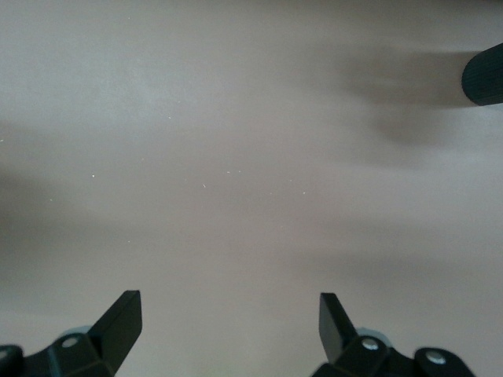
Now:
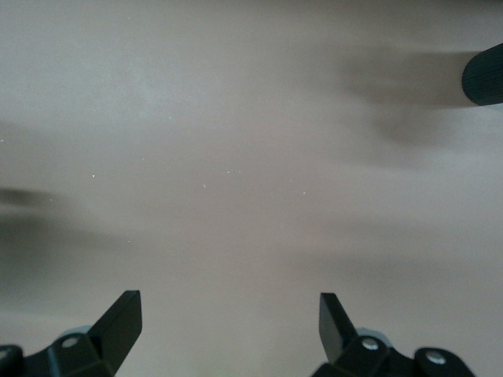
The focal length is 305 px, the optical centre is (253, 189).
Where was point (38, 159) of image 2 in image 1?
[37, 158]
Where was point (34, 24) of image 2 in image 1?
[33, 24]
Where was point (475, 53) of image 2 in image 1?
[474, 53]
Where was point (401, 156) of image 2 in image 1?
[401, 156]
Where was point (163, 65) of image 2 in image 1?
[163, 65]
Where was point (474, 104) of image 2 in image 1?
[474, 104]
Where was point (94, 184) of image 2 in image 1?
[94, 184]
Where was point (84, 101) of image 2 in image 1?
[84, 101]
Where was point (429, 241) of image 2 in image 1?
[429, 241]
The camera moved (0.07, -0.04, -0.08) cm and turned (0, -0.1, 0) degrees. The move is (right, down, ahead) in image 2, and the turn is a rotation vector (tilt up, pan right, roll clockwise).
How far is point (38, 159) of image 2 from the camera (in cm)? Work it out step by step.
In image 1: (37, 158)
Lens distortion: small
With the camera's turn undone = (37, 158) rotated by (0, 0.1, 0) degrees = (38, 158)
Parallax in y = 158 − 159 = -1 px, too small to triangulate
Depth ≈ 59.6 cm
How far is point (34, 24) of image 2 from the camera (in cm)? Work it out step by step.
In image 1: (33, 24)
Lens distortion: small
With the camera's turn undone = (33, 24) rotated by (0, 0.1, 0) degrees = (34, 24)
Parallax in x = 34 − 34 = 0 px, too small to triangulate
Depth ≈ 55.7 cm
